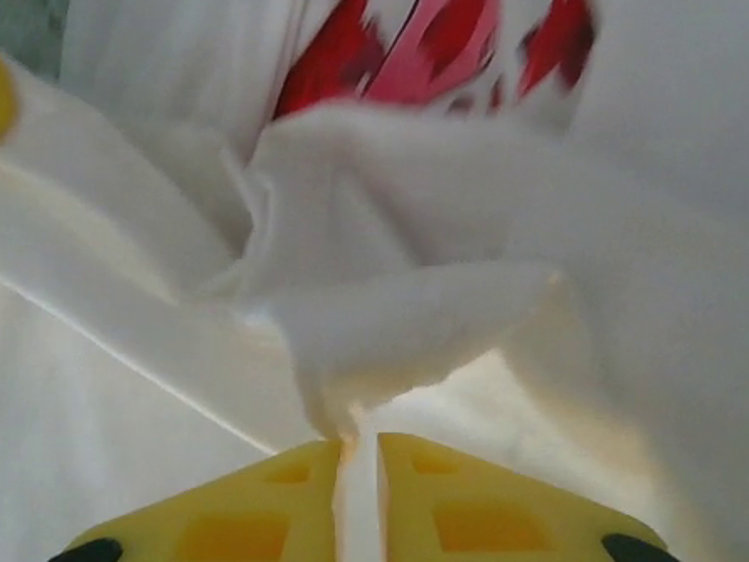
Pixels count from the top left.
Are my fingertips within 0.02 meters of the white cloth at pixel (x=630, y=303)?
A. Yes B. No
B
